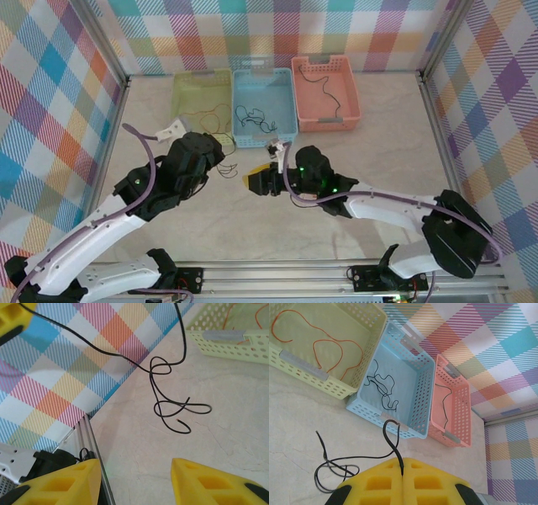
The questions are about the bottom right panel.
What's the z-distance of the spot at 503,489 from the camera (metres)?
0.711
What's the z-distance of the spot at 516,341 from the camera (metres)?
0.537
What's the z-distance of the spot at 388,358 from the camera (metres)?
0.539
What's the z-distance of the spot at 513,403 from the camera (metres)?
0.772
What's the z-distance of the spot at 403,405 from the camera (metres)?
0.517
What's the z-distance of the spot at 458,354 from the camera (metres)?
0.623
